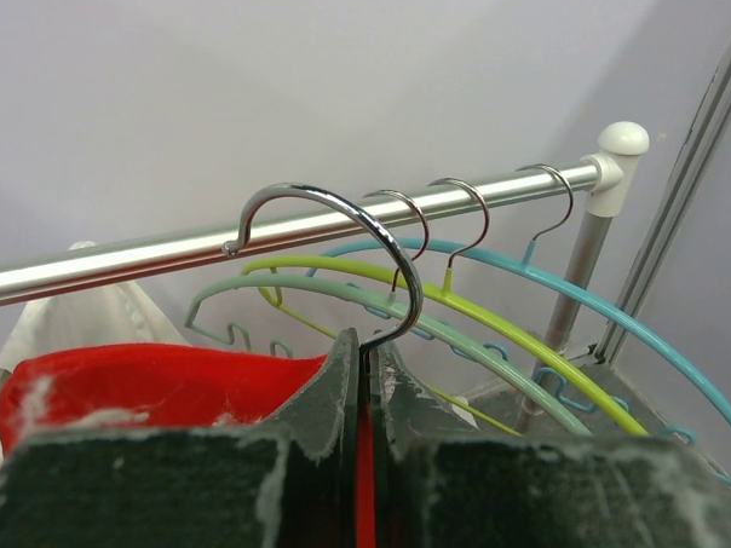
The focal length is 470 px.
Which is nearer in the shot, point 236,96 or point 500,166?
point 236,96

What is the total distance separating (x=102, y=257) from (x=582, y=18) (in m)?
0.546

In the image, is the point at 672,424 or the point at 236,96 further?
the point at 672,424

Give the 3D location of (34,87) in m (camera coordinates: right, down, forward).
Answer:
(-0.264, -0.149, 0.378)

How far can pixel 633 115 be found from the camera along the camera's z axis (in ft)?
2.046

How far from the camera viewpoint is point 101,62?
383 millimetres

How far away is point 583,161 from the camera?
31.2 cm

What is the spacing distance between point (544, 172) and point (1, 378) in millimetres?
345

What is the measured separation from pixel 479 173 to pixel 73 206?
1.437 ft

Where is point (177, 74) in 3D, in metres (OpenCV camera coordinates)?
(-0.161, -0.171, 0.406)

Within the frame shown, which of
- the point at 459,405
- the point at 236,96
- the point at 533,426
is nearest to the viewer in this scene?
the point at 236,96

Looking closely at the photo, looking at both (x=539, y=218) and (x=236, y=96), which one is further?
(x=539, y=218)

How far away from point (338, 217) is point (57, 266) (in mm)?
137

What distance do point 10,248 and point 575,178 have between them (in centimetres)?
49.1

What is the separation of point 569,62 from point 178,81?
1.403 feet

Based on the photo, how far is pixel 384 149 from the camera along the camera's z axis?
0.514m

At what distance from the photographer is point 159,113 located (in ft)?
1.369

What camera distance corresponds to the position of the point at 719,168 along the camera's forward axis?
67.8cm

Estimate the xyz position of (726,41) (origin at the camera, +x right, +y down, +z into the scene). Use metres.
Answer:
(0.482, -0.310, 0.615)

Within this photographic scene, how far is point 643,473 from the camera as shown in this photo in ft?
0.102

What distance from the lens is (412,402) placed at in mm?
88

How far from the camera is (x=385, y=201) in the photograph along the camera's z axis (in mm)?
269

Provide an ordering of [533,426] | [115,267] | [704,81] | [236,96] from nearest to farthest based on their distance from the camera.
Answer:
[115,267] → [236,96] → [533,426] → [704,81]
